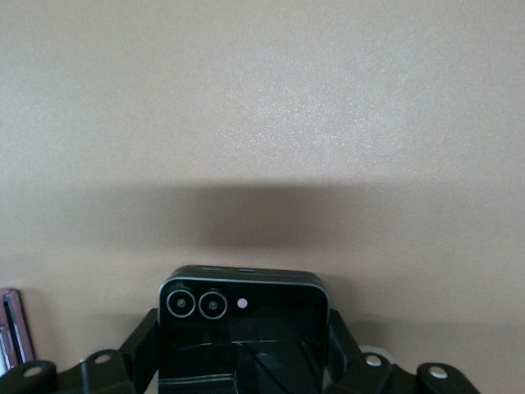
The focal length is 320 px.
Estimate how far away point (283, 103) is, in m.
0.137
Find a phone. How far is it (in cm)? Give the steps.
Pixel: (243, 330)
Edge pixels: (159, 329), (327, 332)
Apparent size = √((327 - 159)² + (332 - 329)²) = 168 px
Real size ≈ 7.1 cm
Depth = focal length · real size / apparent size = 320 · 7.1 / 168 = 13.5 cm
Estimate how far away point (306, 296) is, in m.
0.131
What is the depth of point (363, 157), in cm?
13.6
